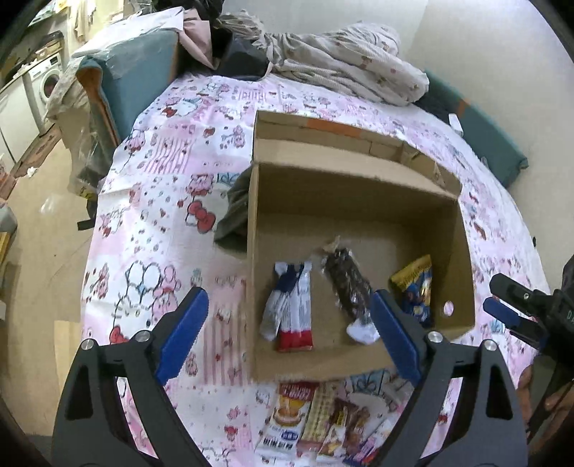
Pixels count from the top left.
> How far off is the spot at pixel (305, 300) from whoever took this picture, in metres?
0.250 metres.
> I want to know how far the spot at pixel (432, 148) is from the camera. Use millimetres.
625 millimetres.
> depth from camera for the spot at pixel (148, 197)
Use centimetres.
30.5 centimetres.
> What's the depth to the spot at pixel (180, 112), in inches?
17.0 inches.
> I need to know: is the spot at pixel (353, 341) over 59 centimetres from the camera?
No.
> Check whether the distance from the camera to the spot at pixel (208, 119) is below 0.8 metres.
Yes.
